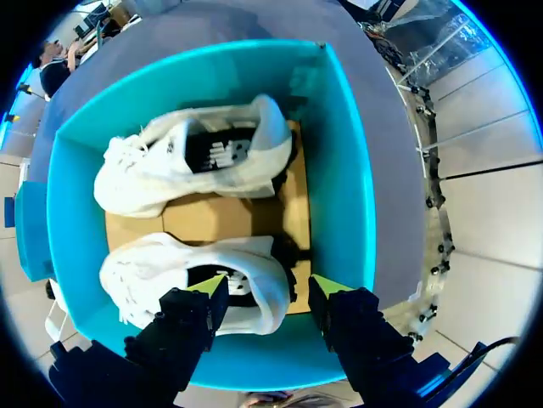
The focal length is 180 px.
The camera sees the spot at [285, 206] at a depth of twenty-three centimetres.
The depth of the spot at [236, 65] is twelve centimetres.
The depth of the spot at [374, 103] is twenty-five centimetres.
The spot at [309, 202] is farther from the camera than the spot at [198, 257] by nine centimetres.
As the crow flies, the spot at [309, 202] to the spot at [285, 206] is three centimetres.
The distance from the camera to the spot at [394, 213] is twenty-four centimetres.
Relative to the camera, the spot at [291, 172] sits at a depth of twenty-three centimetres.
